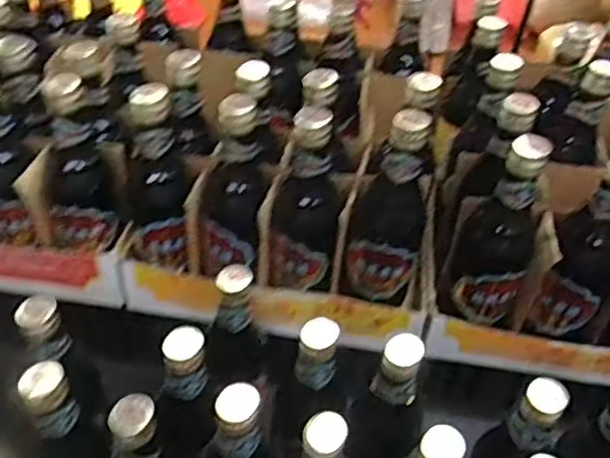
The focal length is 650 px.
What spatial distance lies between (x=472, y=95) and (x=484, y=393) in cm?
32.7

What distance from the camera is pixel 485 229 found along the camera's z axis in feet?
1.899

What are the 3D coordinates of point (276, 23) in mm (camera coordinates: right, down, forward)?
(-32, -227, 732)

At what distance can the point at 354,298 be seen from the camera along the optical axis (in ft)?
2.103

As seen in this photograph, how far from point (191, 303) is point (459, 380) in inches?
12.11

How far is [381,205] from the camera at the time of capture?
590 mm

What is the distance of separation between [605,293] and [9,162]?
0.573 meters

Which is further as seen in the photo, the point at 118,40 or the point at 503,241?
the point at 118,40

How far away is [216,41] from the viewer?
2.680 ft

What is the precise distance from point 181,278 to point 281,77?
0.272 m

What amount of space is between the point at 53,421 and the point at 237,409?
0.483ft

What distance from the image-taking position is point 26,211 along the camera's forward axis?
2.076ft

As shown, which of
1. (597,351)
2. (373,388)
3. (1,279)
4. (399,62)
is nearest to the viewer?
(373,388)

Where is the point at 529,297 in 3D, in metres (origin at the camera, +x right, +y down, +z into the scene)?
(0.208, 0.064, 0.613)

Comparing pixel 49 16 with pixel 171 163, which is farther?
pixel 49 16

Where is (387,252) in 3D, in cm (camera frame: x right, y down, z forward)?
(7.6, 2.2, 60.5)

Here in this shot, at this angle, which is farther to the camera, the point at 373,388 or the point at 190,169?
the point at 190,169

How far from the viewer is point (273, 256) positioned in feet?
2.072

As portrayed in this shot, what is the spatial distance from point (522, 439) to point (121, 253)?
0.407m

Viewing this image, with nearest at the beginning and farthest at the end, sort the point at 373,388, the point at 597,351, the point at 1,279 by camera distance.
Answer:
the point at 373,388, the point at 597,351, the point at 1,279

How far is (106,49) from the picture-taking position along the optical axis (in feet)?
2.207

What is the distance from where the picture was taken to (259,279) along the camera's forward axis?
2.124ft

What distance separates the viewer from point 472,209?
0.620 meters
